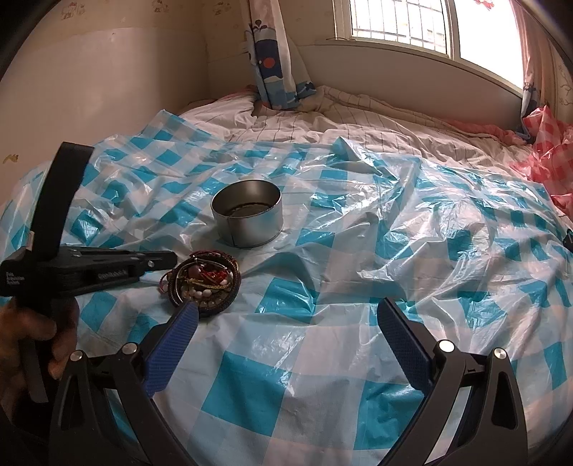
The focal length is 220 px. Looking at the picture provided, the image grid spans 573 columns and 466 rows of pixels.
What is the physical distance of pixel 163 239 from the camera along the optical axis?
0.932ft

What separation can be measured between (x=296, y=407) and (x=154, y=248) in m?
0.276

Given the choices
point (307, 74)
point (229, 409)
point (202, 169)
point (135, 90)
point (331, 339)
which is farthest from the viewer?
point (307, 74)

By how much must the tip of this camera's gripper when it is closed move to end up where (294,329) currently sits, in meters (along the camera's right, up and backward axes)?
(0.005, -0.041, -0.052)

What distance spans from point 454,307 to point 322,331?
14.3 cm

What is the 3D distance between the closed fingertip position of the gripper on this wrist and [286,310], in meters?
0.081

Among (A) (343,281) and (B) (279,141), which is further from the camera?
(B) (279,141)

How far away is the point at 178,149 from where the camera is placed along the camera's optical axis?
0.537 metres

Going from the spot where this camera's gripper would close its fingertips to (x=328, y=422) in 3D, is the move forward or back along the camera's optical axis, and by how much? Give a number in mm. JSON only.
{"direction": "back", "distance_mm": 22}

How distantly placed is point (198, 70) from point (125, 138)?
32.62 inches

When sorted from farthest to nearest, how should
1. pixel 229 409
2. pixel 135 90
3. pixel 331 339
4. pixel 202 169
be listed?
pixel 135 90, pixel 202 169, pixel 331 339, pixel 229 409

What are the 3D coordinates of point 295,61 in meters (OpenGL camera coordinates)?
(0.039, 0.882, -0.823)

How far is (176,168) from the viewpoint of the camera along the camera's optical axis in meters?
0.497

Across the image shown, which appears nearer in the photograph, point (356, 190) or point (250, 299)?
point (250, 299)

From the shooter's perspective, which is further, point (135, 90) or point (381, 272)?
point (135, 90)

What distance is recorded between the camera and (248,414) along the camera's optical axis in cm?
11.7

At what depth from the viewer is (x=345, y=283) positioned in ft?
0.740

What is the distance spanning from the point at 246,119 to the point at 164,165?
0.426 metres

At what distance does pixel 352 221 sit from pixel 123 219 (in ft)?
1.341

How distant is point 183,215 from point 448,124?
1177mm

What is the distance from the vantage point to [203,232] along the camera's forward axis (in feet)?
1.019

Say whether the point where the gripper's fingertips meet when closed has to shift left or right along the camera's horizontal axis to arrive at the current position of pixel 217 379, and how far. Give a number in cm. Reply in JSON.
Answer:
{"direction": "left", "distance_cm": 5.5}

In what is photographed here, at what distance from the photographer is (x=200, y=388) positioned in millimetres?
132

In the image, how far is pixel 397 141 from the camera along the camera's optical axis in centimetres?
59.6

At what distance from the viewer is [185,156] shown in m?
0.534

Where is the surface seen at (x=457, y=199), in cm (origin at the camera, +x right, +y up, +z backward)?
(30.7, 7.5, -30.6)

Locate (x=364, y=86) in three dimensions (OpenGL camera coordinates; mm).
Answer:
(378, 762, -848)
